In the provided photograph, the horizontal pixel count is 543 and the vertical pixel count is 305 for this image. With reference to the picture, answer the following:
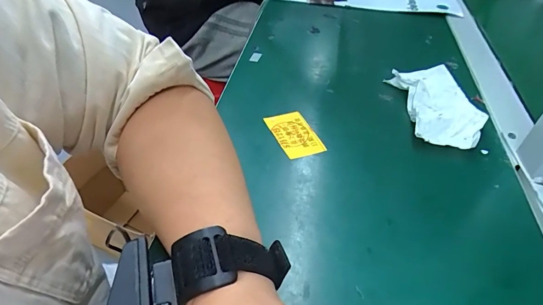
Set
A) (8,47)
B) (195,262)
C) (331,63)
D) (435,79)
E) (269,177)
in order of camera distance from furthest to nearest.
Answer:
(331,63)
(435,79)
(269,177)
(8,47)
(195,262)

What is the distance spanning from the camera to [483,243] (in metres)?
0.274

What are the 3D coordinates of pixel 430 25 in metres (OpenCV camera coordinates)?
(0.244, -0.195, 0.536)

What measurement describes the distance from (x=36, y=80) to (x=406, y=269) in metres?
0.282

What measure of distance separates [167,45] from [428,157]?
254 millimetres

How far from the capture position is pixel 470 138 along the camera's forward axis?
1.086ft

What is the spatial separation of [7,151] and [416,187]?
30.0 centimetres

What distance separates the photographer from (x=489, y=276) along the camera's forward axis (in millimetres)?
256

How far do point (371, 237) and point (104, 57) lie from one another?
0.789 feet

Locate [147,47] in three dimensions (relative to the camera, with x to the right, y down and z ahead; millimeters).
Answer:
(-105, -89, 294)

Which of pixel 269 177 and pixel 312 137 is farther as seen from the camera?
pixel 312 137

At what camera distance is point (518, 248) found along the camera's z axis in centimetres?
27.2

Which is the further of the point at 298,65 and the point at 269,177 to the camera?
the point at 298,65

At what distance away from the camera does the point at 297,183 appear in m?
0.305

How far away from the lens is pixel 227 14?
2.496ft

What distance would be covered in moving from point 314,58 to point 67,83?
0.358 meters

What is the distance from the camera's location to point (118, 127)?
276 millimetres

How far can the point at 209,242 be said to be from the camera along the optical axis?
0.191 metres

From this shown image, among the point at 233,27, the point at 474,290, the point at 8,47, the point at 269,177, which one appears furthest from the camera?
the point at 233,27

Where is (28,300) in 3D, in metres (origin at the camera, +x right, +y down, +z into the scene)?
(-0.128, 0.078, 0.183)

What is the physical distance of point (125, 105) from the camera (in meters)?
0.273

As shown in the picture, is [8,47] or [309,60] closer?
[8,47]

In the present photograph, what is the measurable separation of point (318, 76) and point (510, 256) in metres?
0.342
